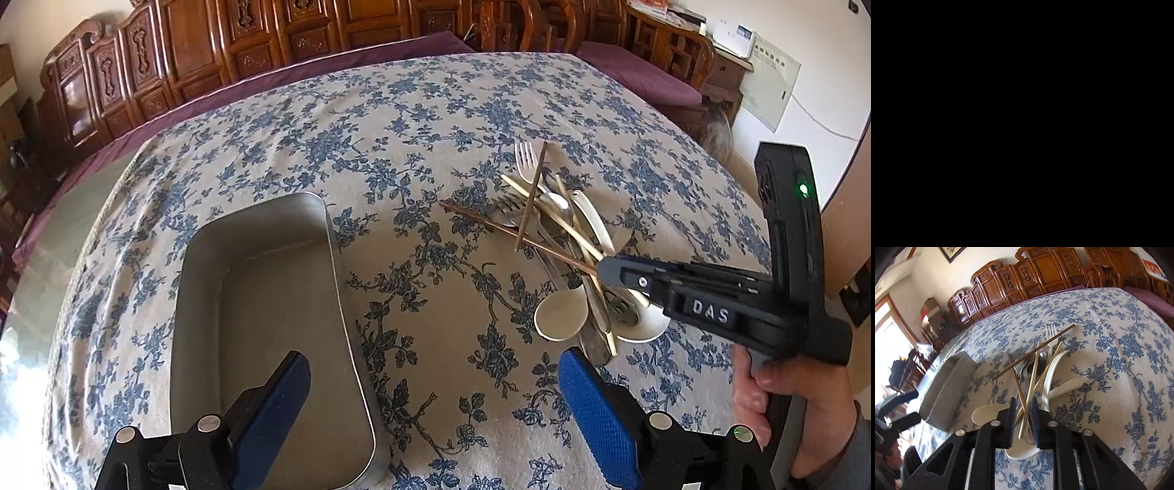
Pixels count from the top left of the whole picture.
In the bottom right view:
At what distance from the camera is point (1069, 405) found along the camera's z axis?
0.130 meters

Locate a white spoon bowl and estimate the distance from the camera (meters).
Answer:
[985, 413], 0.146 meters

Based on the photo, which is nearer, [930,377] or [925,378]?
[930,377]

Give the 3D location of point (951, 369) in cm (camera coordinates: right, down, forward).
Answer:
(-24.0, -1.2, 32.8)

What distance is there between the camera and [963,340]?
59.3cm

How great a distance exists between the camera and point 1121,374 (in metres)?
0.114

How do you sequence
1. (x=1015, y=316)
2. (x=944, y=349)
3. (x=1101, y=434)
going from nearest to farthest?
(x=1101, y=434), (x=1015, y=316), (x=944, y=349)

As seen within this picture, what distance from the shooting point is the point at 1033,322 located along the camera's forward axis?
0.322 meters

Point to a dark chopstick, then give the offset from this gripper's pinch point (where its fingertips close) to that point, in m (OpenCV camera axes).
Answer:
(1019, 385), offset (-0.009, -0.017, 0.052)

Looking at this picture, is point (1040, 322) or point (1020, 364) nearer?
point (1020, 364)

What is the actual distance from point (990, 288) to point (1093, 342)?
1.457m

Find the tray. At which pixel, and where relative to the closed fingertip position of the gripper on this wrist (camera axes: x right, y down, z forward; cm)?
(949, 381), offset (-16.2, -1.8, 8.4)

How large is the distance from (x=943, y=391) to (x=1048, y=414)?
0.708 feet

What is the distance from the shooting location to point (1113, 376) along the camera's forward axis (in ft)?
0.399

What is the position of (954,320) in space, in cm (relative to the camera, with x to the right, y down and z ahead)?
(-124.2, -92.7, 162.4)

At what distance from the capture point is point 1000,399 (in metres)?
0.184

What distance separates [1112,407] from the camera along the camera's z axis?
0.327 ft

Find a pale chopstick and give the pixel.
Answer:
(1031, 391)

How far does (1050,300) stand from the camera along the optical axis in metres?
0.407

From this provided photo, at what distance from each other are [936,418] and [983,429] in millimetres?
186

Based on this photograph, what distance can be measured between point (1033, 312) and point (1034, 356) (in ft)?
0.834
